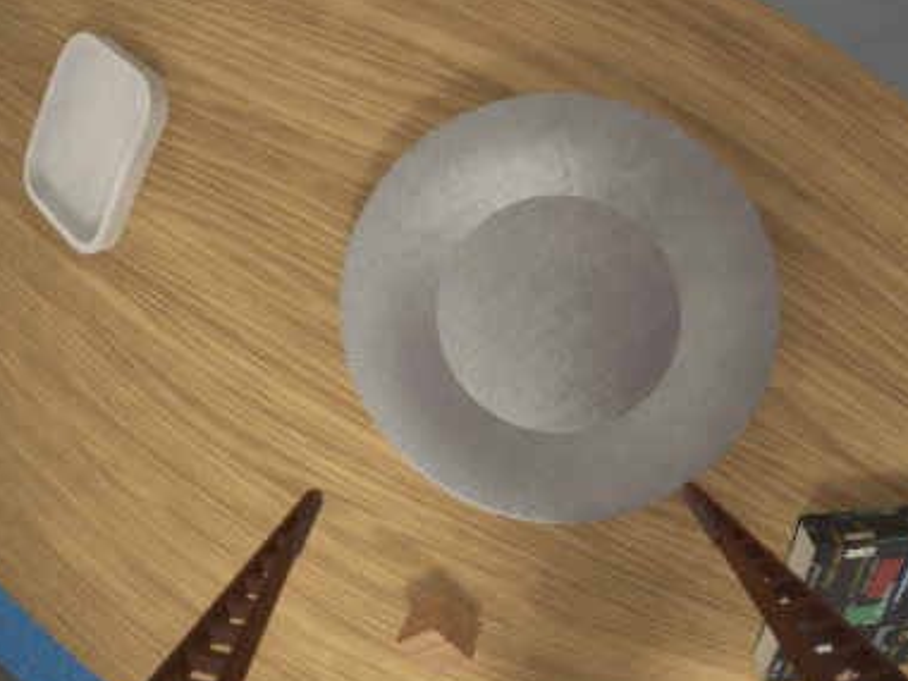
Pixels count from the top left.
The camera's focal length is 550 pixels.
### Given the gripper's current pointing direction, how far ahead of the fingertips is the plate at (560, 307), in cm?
12.0 centimetres

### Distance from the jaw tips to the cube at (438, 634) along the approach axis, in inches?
4.3 inches

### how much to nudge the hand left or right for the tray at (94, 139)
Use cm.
left 26.3 centimetres

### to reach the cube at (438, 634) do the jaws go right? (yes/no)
no

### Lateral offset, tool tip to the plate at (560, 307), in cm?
right 3.4 centimetres

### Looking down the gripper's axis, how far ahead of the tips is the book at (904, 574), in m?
0.051 metres

